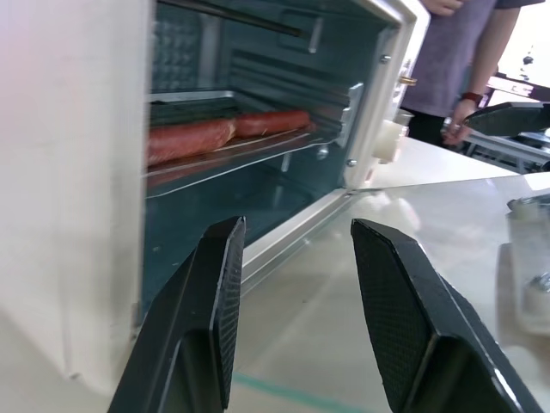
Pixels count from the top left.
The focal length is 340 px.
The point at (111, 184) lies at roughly 0.098 m from the camera.
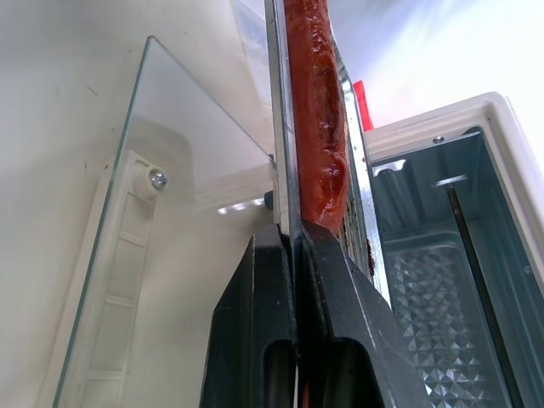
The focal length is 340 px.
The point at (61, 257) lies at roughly 0.159 m from the camera.
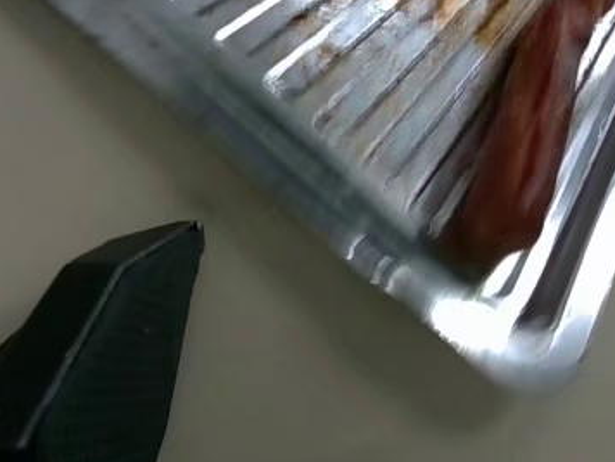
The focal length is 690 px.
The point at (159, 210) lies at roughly 0.122 m from the camera.
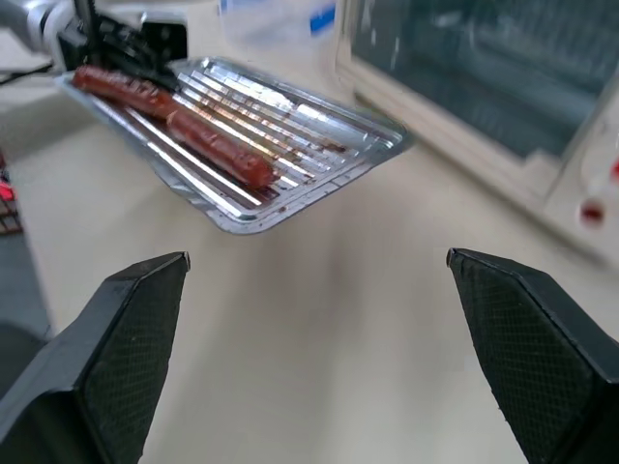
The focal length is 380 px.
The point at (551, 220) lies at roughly 0.282 m from the camera.
